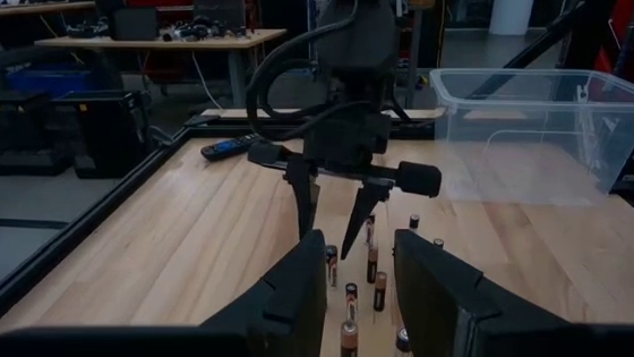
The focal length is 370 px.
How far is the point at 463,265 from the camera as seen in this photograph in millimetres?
79

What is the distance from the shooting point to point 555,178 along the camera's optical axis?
485mm

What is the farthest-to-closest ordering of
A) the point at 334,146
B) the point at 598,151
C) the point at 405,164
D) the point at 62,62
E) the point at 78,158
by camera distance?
the point at 62,62, the point at 78,158, the point at 598,151, the point at 405,164, the point at 334,146

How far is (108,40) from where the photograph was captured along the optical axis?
2675 millimetres

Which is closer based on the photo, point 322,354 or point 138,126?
point 322,354

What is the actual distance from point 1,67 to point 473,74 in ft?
11.536

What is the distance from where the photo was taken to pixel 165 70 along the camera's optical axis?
3.224 meters

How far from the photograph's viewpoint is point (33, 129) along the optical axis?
93.11 inches

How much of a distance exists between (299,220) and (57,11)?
371.5cm

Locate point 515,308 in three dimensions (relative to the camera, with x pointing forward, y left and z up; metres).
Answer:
(0.060, -0.033, -0.022)

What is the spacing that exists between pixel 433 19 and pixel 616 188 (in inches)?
130.01

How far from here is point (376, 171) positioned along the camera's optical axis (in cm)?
34.6

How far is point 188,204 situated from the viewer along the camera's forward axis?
536 millimetres

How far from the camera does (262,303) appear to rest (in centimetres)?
6.4

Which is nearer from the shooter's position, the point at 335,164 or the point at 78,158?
the point at 335,164

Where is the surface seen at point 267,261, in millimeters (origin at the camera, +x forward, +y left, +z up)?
(422, 57, -95)

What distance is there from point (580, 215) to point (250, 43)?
2252 millimetres

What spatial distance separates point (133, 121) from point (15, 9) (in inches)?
58.82

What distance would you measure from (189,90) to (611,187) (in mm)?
4024

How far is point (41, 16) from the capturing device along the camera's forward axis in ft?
10.010

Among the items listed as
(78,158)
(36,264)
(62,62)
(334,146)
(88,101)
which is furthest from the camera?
(62,62)

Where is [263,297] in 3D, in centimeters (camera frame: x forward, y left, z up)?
(6.7, 1.0, -2.2)

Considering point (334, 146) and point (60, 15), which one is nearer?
point (334, 146)
